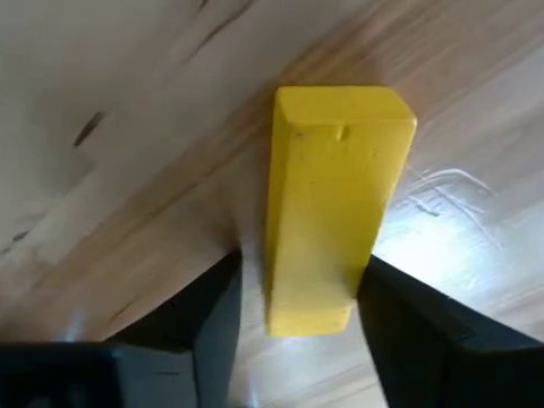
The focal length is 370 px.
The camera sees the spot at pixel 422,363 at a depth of 7.0 centimetres.
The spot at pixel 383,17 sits 7.0 centimetres from the camera.
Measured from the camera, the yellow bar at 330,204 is 7.8 centimetres away.
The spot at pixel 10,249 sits 9.6 centimetres from the camera.
